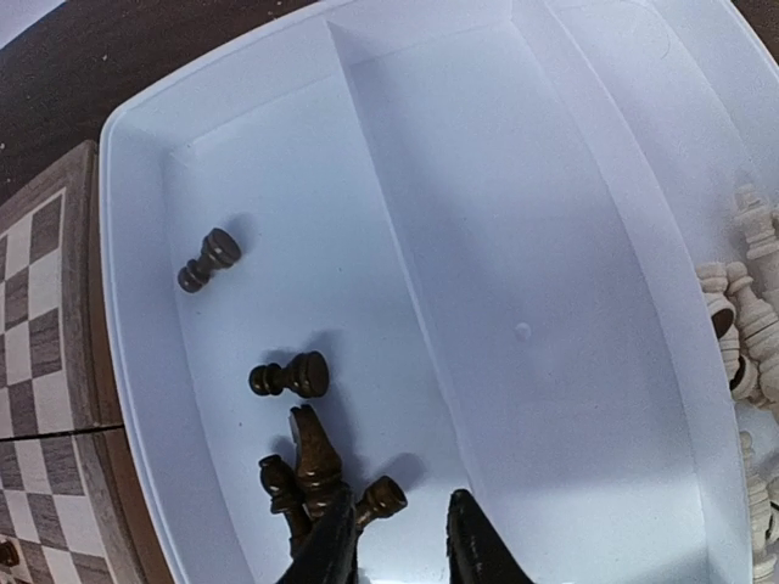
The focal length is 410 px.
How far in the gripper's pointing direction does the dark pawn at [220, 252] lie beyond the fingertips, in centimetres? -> The dark pawn at [220, 252]: 7.6 cm.
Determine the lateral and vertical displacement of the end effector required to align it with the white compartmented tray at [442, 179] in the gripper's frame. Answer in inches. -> Shift 0.6 in to the right and 2.5 in up.
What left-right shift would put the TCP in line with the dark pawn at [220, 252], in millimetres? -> I'd say 67 mm to the left.
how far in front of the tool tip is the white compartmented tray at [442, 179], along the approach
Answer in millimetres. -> Looks like 89 mm.
